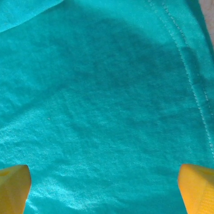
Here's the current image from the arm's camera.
Operator question: is the stitched hem at (201, 112) on the right of the gripper?
Yes.
How far does the hand have to reach forward to get level with the stitched hem at (201, 112)? In centimetres, please. Tell me briefly.
About 4 centimeters along the axis.
For the hand to aim right at the stitched hem at (201, 112), up or down according to its camera? Tell me briefly.
Up, in its own frame.
